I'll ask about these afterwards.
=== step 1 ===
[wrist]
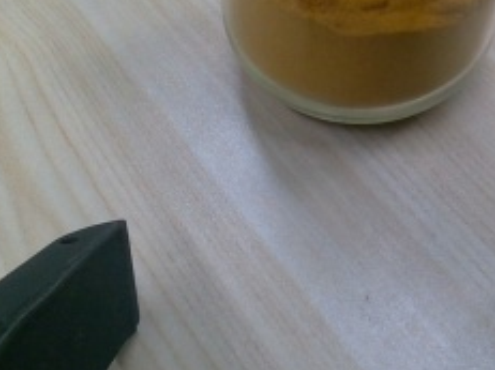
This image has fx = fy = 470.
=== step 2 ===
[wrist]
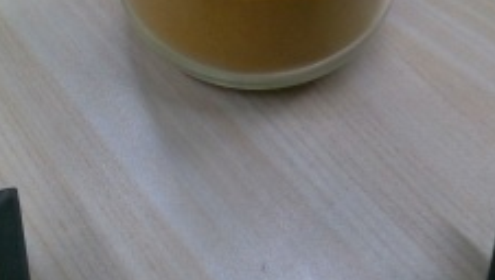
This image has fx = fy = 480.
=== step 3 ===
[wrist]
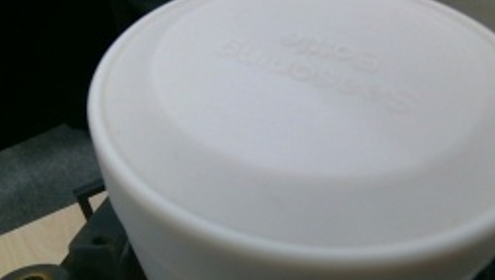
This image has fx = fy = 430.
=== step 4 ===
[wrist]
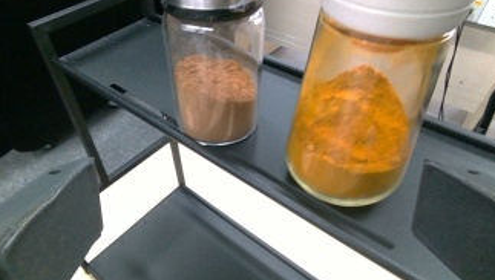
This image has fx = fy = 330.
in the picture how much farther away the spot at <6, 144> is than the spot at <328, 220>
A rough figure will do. 111 cm
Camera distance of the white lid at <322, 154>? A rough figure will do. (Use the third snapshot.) 5 cm
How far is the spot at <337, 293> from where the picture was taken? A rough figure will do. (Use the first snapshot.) 8 cm
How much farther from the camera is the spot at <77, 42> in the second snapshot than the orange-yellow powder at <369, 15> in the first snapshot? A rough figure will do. 3 cm
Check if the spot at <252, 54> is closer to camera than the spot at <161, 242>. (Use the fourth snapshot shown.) yes
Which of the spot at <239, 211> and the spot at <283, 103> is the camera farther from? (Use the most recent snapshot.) the spot at <239, 211>
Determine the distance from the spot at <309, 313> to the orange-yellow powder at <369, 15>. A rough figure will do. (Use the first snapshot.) 5 cm
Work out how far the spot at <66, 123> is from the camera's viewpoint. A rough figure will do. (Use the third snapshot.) 150 cm
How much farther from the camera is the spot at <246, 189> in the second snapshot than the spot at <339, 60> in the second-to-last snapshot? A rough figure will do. 3 cm
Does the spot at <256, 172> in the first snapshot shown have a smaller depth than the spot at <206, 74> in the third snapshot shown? no
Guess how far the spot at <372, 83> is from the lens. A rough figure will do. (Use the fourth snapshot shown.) 14 cm
